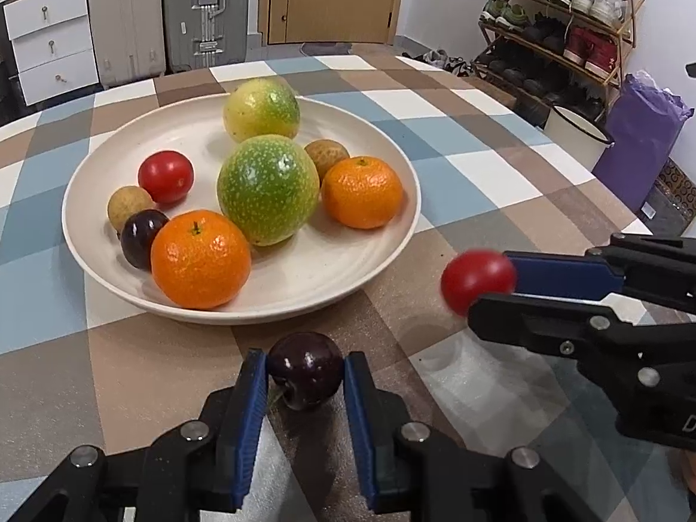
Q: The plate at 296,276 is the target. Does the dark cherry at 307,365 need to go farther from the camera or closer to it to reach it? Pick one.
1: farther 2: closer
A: 1
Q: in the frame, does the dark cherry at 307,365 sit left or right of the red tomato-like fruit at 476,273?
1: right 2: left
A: 2
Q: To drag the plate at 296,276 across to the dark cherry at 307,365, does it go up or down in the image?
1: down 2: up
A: 1
